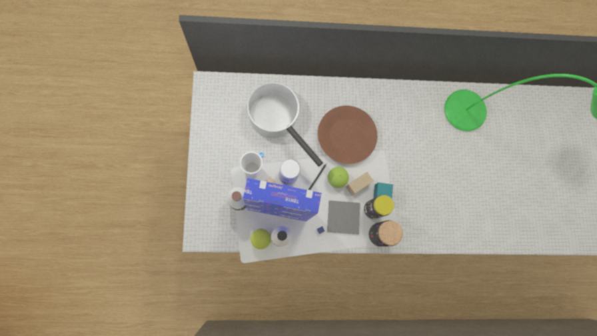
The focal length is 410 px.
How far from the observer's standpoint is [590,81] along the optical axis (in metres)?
1.139

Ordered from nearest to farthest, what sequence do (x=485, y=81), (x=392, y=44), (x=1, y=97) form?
1. (x=392, y=44)
2. (x=485, y=81)
3. (x=1, y=97)

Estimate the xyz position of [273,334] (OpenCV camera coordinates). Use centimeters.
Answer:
(-10.4, 69.0, 171.7)

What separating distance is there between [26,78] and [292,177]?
1.774 m

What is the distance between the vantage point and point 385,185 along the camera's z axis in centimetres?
139.1

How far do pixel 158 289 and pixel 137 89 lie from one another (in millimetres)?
1062

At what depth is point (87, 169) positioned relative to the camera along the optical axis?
2.142m

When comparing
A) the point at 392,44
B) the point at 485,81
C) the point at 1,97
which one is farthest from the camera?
the point at 1,97

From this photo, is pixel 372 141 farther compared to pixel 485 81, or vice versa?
pixel 485 81

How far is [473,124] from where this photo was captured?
149.7cm

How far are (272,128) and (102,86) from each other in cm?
128.5

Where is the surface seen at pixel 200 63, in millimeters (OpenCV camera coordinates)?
(-365, -390, 1536)

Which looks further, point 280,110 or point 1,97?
point 1,97

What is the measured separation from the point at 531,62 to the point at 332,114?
758mm

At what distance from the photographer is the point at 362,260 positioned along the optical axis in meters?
2.164

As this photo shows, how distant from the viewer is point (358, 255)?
7.111 ft

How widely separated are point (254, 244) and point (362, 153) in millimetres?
487

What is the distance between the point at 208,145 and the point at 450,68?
94.1 cm

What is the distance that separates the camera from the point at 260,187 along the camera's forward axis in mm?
1087

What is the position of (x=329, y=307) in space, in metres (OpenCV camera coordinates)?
(0.158, 0.707, 2.105)

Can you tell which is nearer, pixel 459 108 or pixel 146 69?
pixel 459 108

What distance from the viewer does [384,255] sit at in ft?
7.147

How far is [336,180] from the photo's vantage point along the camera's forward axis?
4.490 feet
